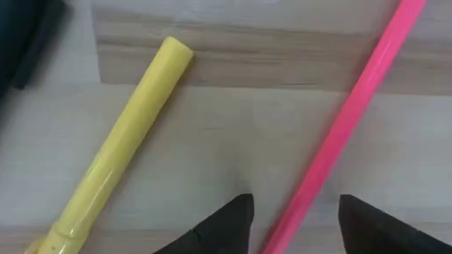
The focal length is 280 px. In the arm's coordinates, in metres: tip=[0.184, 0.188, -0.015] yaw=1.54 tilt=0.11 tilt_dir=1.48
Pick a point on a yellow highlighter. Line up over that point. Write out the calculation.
Yellow highlighter: at (57, 250)
Going straight down, the gripper lands at: (294, 205)
Gap right in the image: about -0.085 m
Gap up in the image: about -0.009 m
Image right, in the arm's axes = (cos(yaw), sin(yaw)) = (cos(1.54), sin(1.54)) = (0.031, 1.000)
Image up, in the arm's axes = (-sin(yaw), cos(yaw)) = (-1.000, 0.031)
Move = gap right * image right + gap up * image up = -0.085 * (0.031, 1.000) + (-0.009) * (-1.000, 0.031) = (0.006, -0.085) m
Goal = tip + move = (0.184, 0.188) + (0.006, -0.085) = (0.190, 0.103) m
Length of the move = sqrt(0.006^2 + (-0.085)^2) = 0.085 m
Lined up before moving (within 0.02 m)? 0.085 >= 0.02, so no
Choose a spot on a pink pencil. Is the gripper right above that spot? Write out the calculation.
Pink pencil: at (401, 24)
Going straight down, the gripper lands at: (294, 205)
Gap right in the image: about 0.033 m
Gap up in the image: about 0.065 m
Image right, in the arm's axes = (cos(yaw), sin(yaw)) = (cos(1.54), sin(1.54)) = (0.031, 1.000)
Image up, in the arm's axes = (-sin(yaw), cos(yaw)) = (-1.000, 0.031)
Move = gap right * image right + gap up * image up = 0.033 * (0.031, 1.000) + 0.065 * (-1.000, 0.031) = (-0.064, 0.035) m
Goal = tip + move = (0.184, 0.188) + (-0.064, 0.035) = (0.120, 0.223) m
Length of the move = sqrt((-0.064)^2 + 0.035^2) = 0.073 m
Lined up (within 0.02 m)? 0.073 >= 0.02, so no
